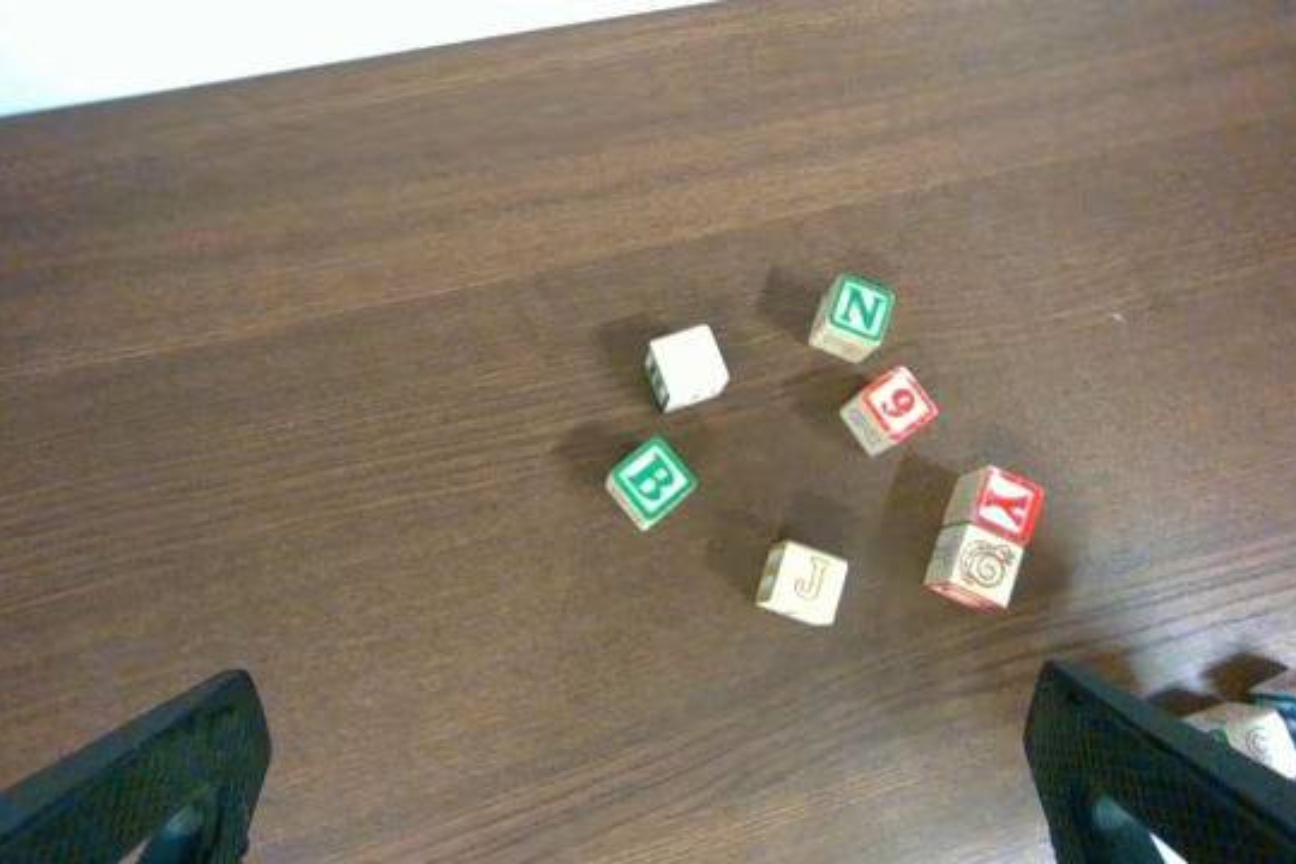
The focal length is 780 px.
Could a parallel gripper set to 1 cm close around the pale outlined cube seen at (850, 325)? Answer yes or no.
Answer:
No
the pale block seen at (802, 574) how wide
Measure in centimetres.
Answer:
3.6 cm
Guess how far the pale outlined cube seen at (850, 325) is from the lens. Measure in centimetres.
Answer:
39.3 cm
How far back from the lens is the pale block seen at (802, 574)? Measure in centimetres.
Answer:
35.8 cm
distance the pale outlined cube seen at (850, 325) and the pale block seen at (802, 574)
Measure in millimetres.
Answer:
128 mm
